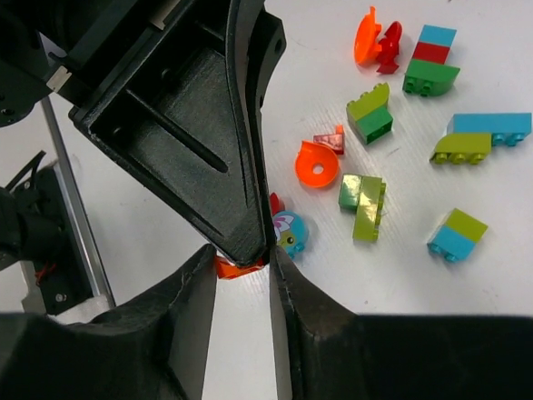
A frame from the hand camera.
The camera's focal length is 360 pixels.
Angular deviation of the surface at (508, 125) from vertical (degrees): 89°
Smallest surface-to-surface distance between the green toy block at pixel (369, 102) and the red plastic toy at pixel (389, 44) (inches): 1.1 inches
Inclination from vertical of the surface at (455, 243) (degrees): 89°
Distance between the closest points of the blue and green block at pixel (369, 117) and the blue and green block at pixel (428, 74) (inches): 0.6 inches
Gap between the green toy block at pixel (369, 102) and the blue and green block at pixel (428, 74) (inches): 0.6 inches
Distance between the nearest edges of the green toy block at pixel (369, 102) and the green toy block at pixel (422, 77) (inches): 0.6 inches
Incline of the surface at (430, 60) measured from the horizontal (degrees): 1°
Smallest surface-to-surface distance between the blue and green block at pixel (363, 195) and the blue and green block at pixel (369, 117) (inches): 1.4 inches
